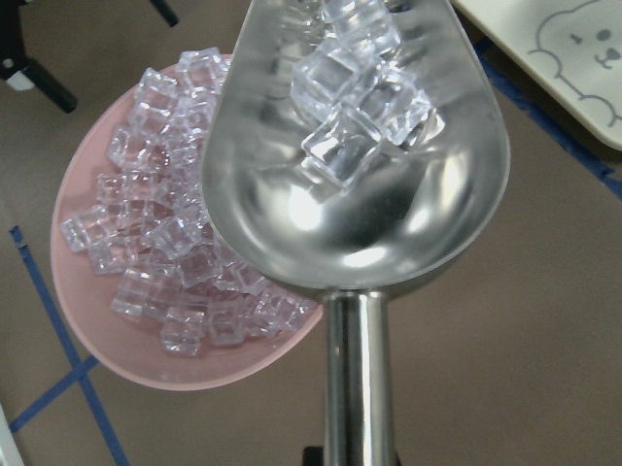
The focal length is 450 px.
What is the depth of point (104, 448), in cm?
35.0
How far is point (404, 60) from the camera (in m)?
0.152
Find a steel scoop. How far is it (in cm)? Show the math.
Location: (353, 248)
Opposite edges: (220, 233), (478, 233)
Size in the image = 478 - 220 = 258 px
Physical size ≈ 7.5 cm
Distance from the camera = focal length · physical size / size in the image = 450 · 7.5 / 258 = 13.1 cm
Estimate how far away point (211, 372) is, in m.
0.248
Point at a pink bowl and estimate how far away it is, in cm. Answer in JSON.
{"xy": [126, 345], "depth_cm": 27.0}
